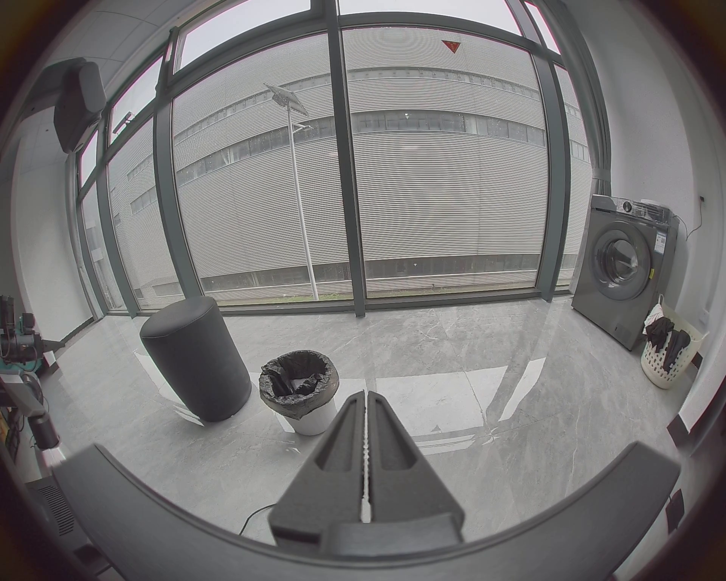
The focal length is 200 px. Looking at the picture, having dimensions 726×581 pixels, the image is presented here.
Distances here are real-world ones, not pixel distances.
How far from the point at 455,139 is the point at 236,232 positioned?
1.598 m

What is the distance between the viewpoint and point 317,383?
581 millimetres

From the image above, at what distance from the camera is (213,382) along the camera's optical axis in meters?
0.571

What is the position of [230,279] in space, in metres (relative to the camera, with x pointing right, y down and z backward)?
(-1.097, -0.092, -1.437)

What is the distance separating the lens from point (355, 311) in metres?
1.311

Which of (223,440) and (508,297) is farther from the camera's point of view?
(508,297)

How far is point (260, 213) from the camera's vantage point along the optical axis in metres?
1.204

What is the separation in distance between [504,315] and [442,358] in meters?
0.615

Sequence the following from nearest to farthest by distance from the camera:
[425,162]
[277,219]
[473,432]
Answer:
[473,432] → [425,162] → [277,219]

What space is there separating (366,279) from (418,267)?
367 millimetres

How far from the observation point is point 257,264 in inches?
54.01

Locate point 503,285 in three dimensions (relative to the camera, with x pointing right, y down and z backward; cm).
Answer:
(108.9, -4.5, -132.6)

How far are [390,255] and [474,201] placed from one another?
66.0 centimetres

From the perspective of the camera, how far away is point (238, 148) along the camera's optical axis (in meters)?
1.005

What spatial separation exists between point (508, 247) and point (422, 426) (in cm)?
130.2

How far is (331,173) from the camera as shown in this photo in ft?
3.562

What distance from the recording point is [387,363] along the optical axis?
897mm

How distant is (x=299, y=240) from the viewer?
4.205 ft

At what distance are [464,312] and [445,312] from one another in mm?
132

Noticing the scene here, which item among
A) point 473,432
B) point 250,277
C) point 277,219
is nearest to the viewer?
point 473,432

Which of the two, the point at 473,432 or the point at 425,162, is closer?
the point at 473,432

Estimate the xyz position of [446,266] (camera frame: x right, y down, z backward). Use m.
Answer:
(0.578, -0.167, -1.297)
